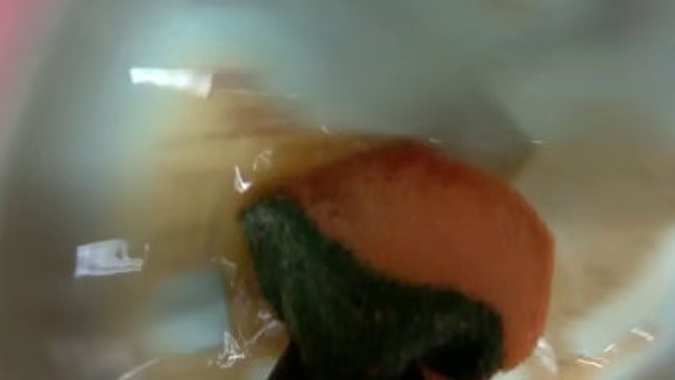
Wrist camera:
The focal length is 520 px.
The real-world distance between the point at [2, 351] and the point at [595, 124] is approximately ten centimetres.
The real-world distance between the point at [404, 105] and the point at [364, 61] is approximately one centimetre.
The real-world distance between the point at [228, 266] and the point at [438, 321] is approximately three centimetres.
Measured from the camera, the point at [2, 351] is eight centimetres away.
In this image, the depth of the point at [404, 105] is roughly eight centimetres.
